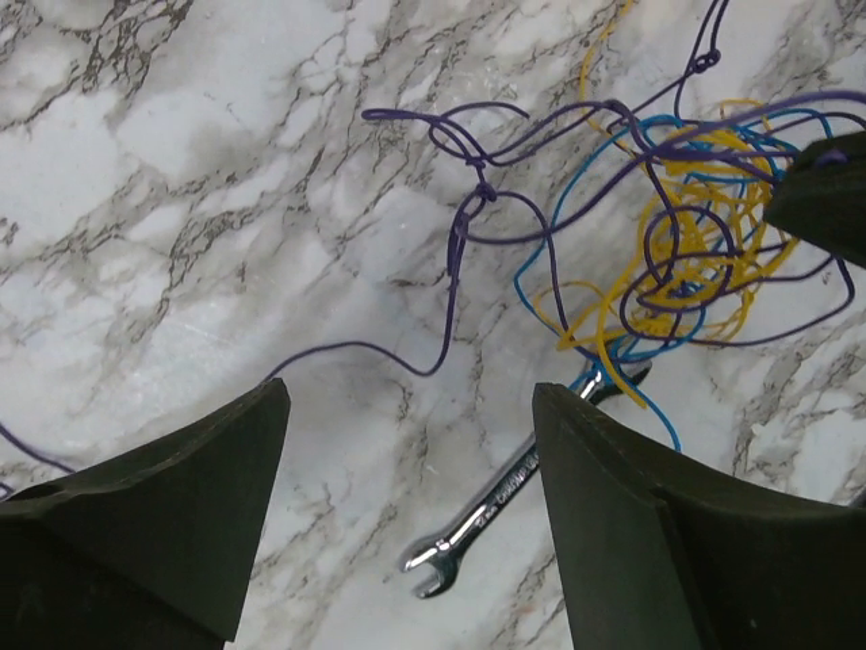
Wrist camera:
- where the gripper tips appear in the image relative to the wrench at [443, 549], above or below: above
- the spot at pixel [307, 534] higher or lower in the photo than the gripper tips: lower
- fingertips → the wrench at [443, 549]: 11 cm
